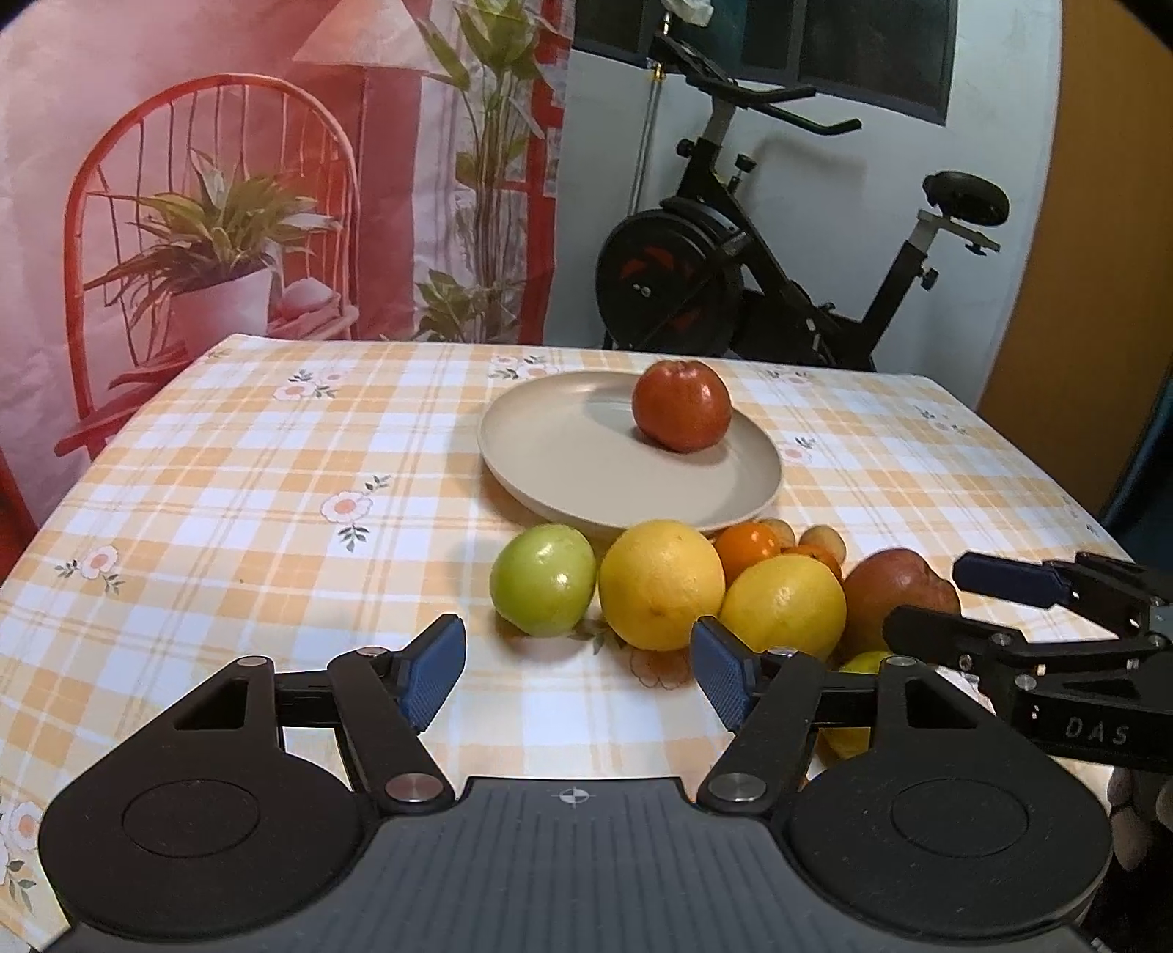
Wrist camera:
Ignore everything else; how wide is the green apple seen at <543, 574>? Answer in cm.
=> 4.5 cm
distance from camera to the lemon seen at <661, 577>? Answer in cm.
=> 21.5 cm
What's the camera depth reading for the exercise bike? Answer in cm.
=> 138.2 cm
